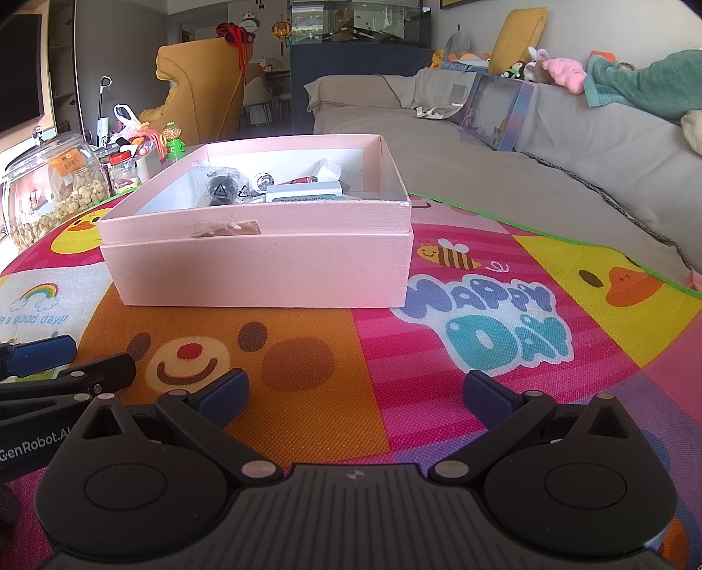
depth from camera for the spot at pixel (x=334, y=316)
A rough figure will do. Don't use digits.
One hundred ninety-two millimetres.
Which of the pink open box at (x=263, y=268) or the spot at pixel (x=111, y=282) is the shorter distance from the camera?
The pink open box at (x=263, y=268).
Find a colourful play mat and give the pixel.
(x=483, y=333)
